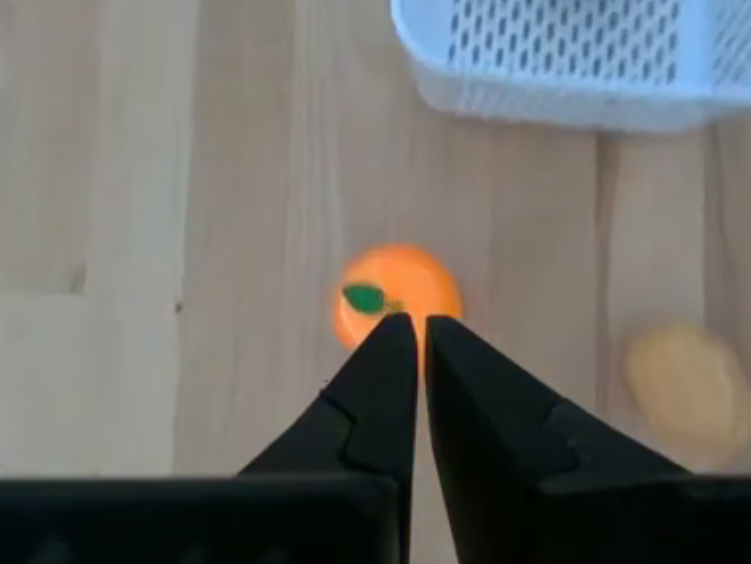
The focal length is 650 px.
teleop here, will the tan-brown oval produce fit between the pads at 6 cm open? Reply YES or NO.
YES
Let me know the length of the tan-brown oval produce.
I'd guess 5.9 cm.
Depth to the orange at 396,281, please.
The depth is 25.0 cm.
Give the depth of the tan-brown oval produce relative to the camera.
Maybe 25.5 cm.
